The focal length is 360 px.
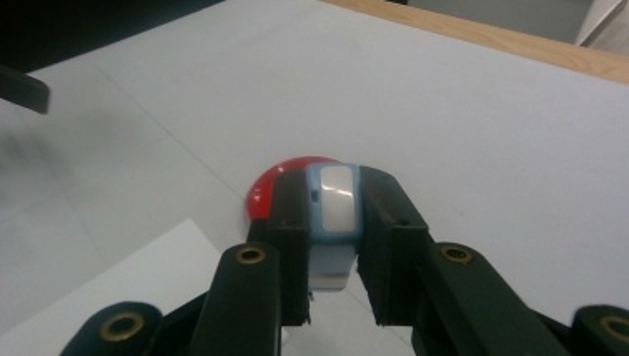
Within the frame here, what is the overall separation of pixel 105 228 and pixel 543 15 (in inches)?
65.82

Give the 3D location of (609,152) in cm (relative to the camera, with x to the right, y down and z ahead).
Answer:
(20.2, -1.8, 25.6)

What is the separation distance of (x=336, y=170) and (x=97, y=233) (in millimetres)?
209

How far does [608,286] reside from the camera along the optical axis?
0.188 metres

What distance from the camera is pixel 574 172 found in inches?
9.65

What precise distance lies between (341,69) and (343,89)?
0.038 meters

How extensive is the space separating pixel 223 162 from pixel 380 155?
0.391 ft

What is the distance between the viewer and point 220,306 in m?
0.056

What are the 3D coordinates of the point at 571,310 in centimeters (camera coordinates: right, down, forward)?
(12.4, 6.4, 18.0)

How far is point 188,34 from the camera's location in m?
0.458

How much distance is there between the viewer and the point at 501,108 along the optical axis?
0.300 meters

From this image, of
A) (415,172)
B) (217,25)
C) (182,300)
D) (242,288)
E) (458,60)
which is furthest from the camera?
(217,25)

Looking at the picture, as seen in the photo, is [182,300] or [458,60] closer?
[182,300]

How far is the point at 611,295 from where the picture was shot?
0.606ft

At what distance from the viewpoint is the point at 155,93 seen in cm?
36.0

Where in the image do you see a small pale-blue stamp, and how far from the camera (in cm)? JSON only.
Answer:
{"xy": [333, 220], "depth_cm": 9.0}

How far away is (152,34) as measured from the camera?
46.7cm

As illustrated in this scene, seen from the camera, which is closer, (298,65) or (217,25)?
(298,65)
